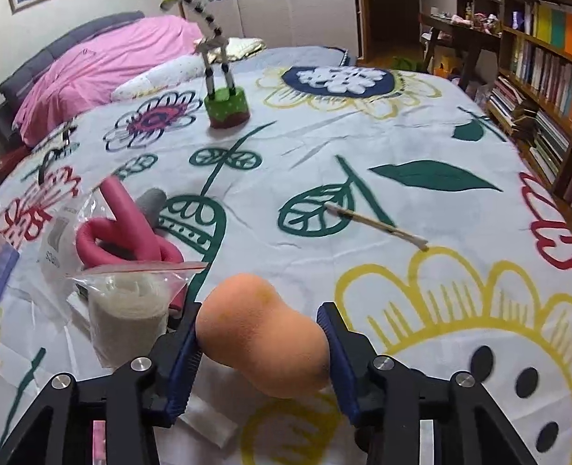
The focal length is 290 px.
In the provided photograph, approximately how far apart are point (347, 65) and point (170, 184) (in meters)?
1.925

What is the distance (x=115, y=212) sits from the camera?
0.146 metres

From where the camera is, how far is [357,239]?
16.9 cm

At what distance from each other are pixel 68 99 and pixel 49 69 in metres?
0.777

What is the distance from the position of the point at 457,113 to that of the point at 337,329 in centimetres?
31.0

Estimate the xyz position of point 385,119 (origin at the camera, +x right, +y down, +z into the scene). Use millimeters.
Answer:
(102, -114, 262)

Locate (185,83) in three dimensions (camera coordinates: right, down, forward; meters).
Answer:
(-0.161, -0.245, 0.403)

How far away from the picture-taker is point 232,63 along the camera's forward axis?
6.011 ft

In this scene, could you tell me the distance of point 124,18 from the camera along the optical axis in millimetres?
1898

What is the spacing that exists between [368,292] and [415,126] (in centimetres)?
19.3

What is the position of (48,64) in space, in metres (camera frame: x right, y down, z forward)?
(-1.760, -1.296, 1.313)

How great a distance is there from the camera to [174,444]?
99 mm

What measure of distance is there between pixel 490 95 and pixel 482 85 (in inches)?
7.92

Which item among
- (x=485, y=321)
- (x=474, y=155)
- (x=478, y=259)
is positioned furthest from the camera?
(x=474, y=155)

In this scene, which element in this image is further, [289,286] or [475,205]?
[475,205]

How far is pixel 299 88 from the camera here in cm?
33.1

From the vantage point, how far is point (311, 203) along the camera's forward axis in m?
0.191

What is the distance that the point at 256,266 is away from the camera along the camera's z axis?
16.4 centimetres

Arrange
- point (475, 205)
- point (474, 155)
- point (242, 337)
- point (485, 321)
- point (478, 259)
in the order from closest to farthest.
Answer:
point (242, 337) < point (485, 321) < point (478, 259) < point (475, 205) < point (474, 155)

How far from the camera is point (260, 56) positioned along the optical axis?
1900mm

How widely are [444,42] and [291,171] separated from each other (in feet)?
8.986

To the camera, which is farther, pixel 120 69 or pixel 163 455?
pixel 120 69

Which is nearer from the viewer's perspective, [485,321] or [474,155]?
[485,321]
